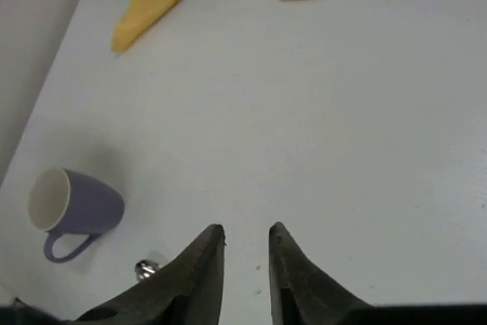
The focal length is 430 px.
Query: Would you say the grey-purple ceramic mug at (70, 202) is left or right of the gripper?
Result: For the grey-purple ceramic mug at (70, 202), it's left.
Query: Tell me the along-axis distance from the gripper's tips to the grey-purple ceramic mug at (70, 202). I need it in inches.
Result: Looks like 9 in.
